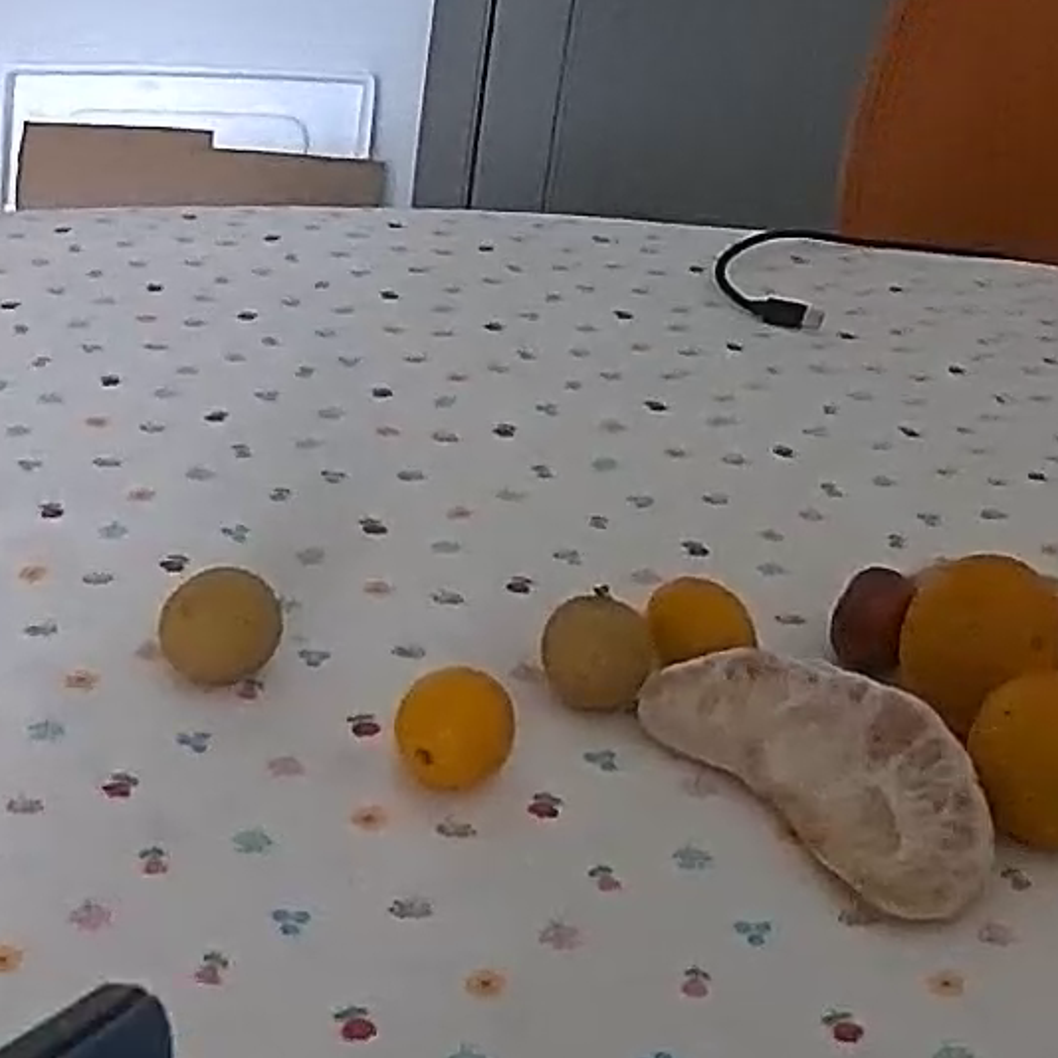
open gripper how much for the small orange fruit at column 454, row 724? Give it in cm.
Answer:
I'd say 2.6 cm.
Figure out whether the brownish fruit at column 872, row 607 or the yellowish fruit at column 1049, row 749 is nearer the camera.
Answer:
the yellowish fruit
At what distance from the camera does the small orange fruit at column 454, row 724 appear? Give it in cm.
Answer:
Around 30.8 cm.
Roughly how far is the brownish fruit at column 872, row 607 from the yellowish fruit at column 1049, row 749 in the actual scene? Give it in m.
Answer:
It's about 0.073 m.
